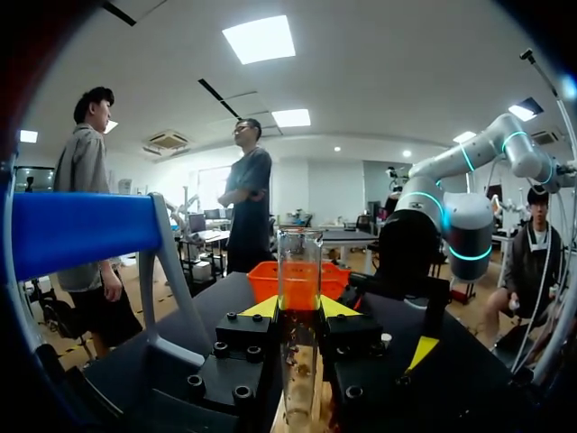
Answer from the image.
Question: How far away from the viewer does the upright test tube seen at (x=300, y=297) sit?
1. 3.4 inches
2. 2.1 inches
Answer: 1

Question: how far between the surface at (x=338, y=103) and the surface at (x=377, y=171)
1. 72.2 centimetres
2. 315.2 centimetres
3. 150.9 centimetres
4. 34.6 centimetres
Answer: 2

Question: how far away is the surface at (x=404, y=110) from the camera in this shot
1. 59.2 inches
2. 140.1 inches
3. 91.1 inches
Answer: 3

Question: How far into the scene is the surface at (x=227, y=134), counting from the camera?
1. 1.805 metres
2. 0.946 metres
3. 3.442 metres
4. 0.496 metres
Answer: 3

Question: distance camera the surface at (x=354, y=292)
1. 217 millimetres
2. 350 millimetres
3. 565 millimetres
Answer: 1

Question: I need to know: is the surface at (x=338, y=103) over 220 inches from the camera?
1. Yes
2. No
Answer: 2

